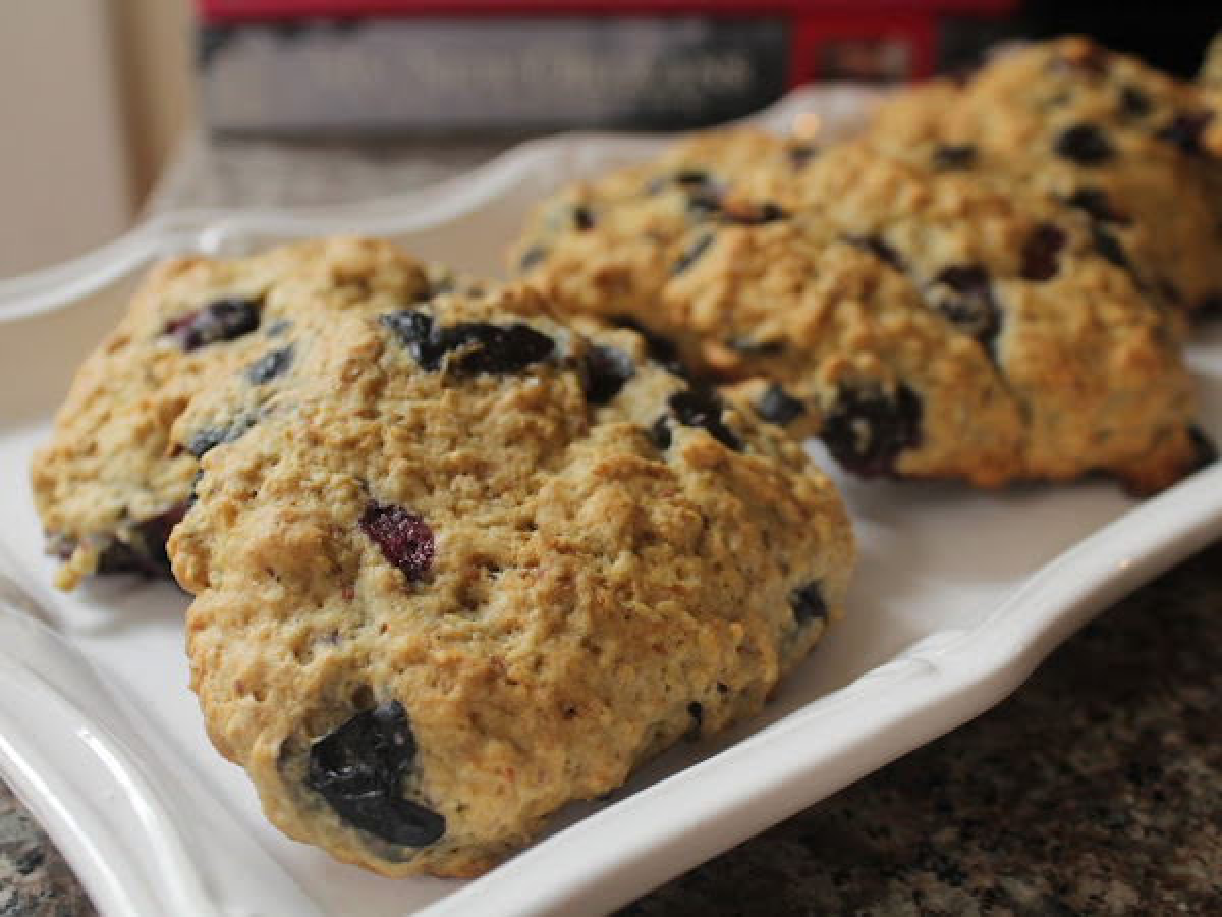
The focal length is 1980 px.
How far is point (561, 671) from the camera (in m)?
0.23
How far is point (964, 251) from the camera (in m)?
0.30
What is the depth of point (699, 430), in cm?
25.8
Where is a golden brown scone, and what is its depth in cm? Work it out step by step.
Location: (886, 304)
Edges: (544, 206), (1192, 402)
Size in the image = sqrt((1192 - 544)^2 + (402 - 206)^2) = 677 px
Actual size ≈ 10.1 cm
Depth = focal length * actual size / size in the image = 1980 * 10.1 / 677 = 29.5 cm
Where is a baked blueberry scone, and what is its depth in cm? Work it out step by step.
Location: (487, 573)
Edges: (188, 622), (842, 512)
Size in the image = sqrt((842 - 188)^2 + (622 - 512)^2) = 663 px
Actual size ≈ 7.9 cm
Depth = focal length * actual size / size in the image = 1980 * 7.9 / 663 = 23.6 cm
